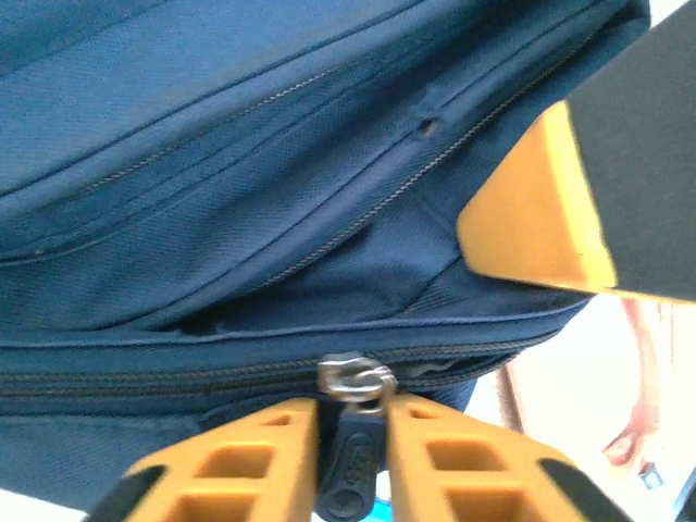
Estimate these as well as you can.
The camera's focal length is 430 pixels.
[request] camera to the spot at (x=367, y=470) distance pls
(Unit: centimetres) Roughly is fine.
[reply] 8 cm
[request] From where this photo was taken, how far away is the spot at (x=206, y=233) in centimetres? Roughly is fine.
[reply] 10 cm
[request] Tell me how far into the scene the spot at (x=458, y=426) sits, measured from the camera. (Unit: centimetres) Roughly is fine.
[reply] 7 cm
[request] Need the farther of the spot at (x=351, y=482) and the spot at (x=609, y=303) from the camera.
[reply] the spot at (x=609, y=303)
[request] what is distance of the spot at (x=370, y=268) to the camera
(Unit: centimetres) Roughly is fine.
[reply] 11 cm
[request] I'd like the distance from the camera to the spot at (x=360, y=431). (Unit: centimetres) Roughly is fine.
[reply] 8 cm
